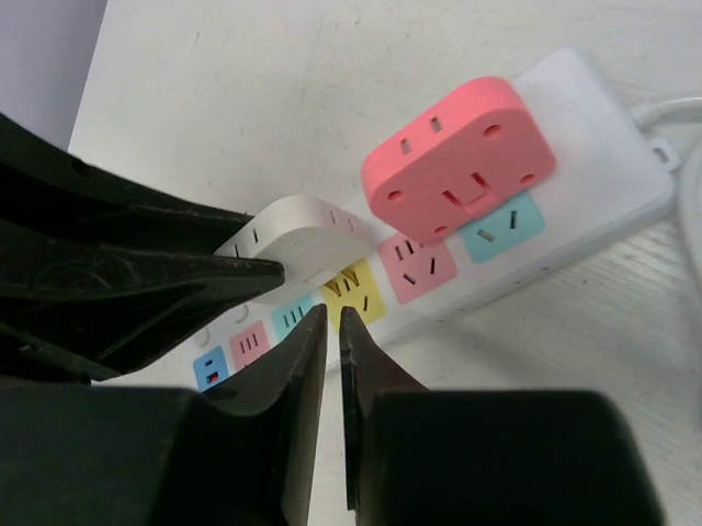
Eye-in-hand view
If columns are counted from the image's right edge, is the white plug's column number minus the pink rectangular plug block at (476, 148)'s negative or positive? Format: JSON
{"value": "positive"}
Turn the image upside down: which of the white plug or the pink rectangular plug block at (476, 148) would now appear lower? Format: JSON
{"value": "the pink rectangular plug block"}
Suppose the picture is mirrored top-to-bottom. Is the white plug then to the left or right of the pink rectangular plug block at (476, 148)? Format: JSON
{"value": "left"}
